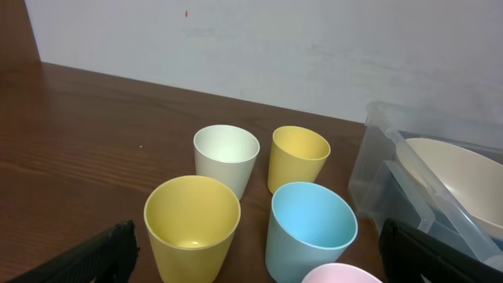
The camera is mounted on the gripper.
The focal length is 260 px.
Answer with one object name: which is closer to the gripper's fingertips, the blue cup near (x=313, y=224) or the pink cup near (x=334, y=270)?
Answer: the pink cup
To place the yellow cup near (x=301, y=148) at the blue cup near (x=313, y=224), would a person move it down or up in the picture?
Answer: down
Which lateral side of the fingertips, as seen in the photo, is the yellow cup near (x=301, y=148) on?
Answer: right
quick depth q: does the pink cup near (x=334, y=270) need to go farther from the cam or closer to the cam to get to the yellow cup near (x=301, y=148)?
Answer: farther
